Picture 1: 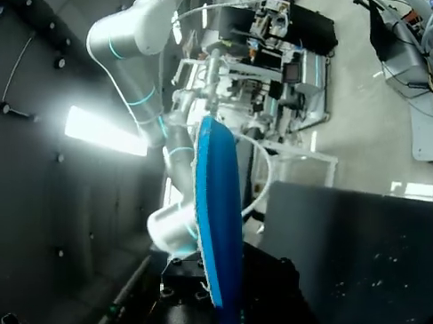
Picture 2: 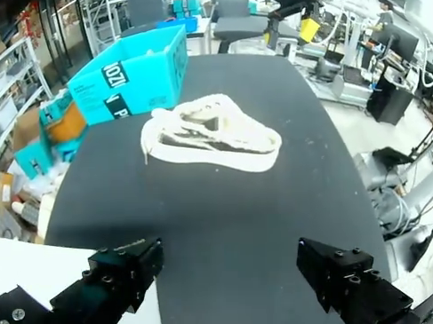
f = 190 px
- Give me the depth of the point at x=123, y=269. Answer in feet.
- 0.2 ft
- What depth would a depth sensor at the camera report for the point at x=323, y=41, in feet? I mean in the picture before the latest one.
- 4.6 ft
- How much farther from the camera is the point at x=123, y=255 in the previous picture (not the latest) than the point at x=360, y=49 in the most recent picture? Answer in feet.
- 8.2 ft
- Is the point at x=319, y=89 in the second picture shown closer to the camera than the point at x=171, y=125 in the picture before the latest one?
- No
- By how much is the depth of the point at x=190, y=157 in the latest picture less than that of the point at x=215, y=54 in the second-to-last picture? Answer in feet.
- 4.2 ft
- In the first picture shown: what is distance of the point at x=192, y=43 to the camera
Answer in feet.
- 15.1 ft
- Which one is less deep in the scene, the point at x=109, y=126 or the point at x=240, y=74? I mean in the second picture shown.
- The point at x=109, y=126
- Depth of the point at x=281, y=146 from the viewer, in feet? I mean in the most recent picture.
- 1.2 ft
